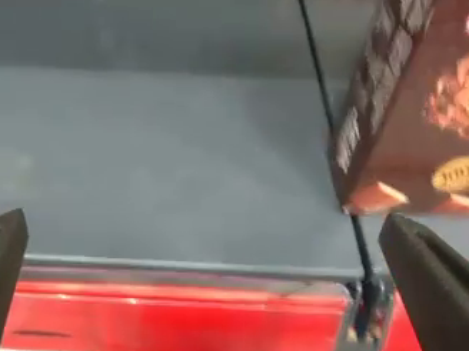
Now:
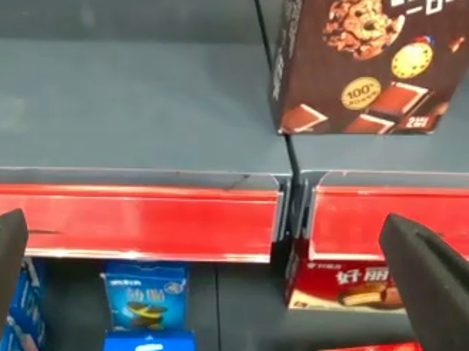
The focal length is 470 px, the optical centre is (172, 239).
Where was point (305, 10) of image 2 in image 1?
[405, 80]
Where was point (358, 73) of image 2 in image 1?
[460, 152]
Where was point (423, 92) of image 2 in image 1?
out of view
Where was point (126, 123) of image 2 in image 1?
[153, 191]
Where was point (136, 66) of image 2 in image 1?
[164, 108]
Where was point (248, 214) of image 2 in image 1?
[306, 321]
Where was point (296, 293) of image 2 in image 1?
hidden
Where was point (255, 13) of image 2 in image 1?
[304, 35]
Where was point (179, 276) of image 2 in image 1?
hidden
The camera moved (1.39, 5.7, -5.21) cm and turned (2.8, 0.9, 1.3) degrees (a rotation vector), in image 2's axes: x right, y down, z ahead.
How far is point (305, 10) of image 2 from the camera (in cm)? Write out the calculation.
In image 1: (405, 80)
Lens distortion: small
Corrected for the turn = (405, 80) rotated by (-2.8, -0.9, -1.3) degrees = (389, 101)
Parallax in y = 101 - 10 = 91 px
Pixels from centre = 101 - 239 = -138 px
Depth = (focal length × move down - pixels from centre × move ahead) / parallax = (470 × 5.7 - (-138) × (-5.21)) / 91 = (2679 - 718.98) / 91 = 1960.02 / 91 = 21.5 cm
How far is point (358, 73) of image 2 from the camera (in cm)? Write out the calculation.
In image 1: (460, 152)
Lens distortion: small
Corrected for the turn = (460, 152) rotated by (-2.8, -0.9, -1.3) degrees = (446, 170)
Parallax in y = 170 - 73 = 97 px
Pixels from centre = 170 - 239 = -69 px
Depth = (focal length × move down - pixels from centre × move ahead) / parallax = (470 × 5.7 - (-69) × (-5.21)) / 97 = (2679 - 359.49) / 97 = 2319.51 / 97 = 23.9 cm
